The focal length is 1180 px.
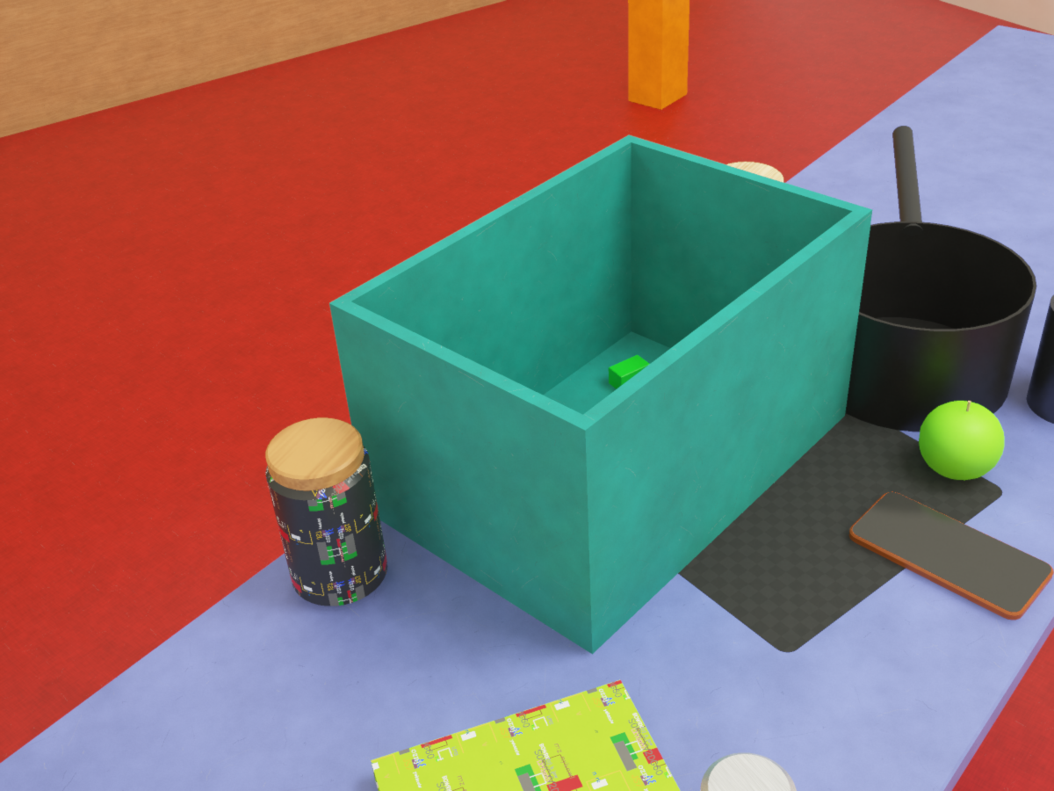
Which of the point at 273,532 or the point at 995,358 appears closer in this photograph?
the point at 995,358

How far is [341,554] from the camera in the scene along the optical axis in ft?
3.03

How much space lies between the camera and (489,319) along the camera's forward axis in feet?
3.49

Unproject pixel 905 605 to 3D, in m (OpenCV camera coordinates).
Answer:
(0.298, 0.166, 0.930)

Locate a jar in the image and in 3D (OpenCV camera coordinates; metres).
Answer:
[327,511], at (-0.152, 0.088, 0.896)

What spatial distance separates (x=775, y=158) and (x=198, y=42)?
2.10 meters

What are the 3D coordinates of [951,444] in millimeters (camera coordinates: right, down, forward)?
(363, 42, 1008)

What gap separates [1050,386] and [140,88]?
3748 mm

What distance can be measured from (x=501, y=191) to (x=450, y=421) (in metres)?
2.65

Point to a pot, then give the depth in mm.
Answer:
(934, 296), 1222 mm

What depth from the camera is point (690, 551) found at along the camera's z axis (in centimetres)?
97.5

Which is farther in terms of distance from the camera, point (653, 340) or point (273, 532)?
point (273, 532)

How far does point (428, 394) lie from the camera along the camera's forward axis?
888 mm

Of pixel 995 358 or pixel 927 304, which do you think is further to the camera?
pixel 927 304

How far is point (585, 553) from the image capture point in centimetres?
84.7

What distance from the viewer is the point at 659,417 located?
0.85 metres

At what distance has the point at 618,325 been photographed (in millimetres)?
1233

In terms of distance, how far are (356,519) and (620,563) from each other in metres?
0.21

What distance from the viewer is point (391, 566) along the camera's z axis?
997mm
